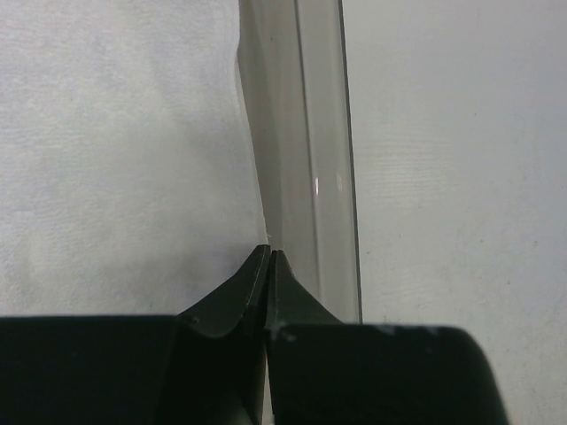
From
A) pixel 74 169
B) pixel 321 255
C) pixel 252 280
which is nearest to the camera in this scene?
pixel 252 280

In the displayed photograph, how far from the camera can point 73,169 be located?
15.5cm

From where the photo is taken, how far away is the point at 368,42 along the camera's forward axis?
0.24 m

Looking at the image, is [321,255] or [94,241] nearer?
[94,241]

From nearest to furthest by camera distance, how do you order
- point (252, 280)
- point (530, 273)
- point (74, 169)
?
point (252, 280) < point (74, 169) < point (530, 273)

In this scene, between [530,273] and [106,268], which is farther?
[530,273]

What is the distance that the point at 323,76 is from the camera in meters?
0.22

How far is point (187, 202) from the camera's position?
0.17 meters

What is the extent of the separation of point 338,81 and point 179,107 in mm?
109

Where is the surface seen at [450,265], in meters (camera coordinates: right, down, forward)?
(0.127, 0.037, 0.260)

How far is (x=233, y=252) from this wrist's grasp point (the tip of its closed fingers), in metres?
0.04

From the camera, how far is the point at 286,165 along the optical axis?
0.710ft

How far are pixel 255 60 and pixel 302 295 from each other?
0.16m

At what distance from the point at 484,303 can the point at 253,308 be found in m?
0.25

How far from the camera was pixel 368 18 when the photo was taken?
0.24m

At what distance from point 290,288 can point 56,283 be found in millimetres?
119

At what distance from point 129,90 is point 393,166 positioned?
17.3 cm

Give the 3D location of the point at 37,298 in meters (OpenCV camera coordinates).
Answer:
(-0.108, 0.037, 0.153)

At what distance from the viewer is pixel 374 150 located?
0.24 meters

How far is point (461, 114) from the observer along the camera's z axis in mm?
258

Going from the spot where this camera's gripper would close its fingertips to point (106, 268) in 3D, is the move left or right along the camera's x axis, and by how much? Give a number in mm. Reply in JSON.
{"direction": "left", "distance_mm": 76}

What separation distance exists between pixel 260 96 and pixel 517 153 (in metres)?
0.21

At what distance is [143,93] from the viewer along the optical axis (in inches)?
6.43

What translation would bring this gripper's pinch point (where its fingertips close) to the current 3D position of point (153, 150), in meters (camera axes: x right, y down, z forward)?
(-0.056, -0.048, 0.016)

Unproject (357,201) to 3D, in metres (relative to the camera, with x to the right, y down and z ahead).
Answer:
(0.052, -0.010, 0.239)

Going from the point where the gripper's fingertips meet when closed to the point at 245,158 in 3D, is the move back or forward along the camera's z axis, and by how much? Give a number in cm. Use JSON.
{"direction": "forward", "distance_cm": 4.3}
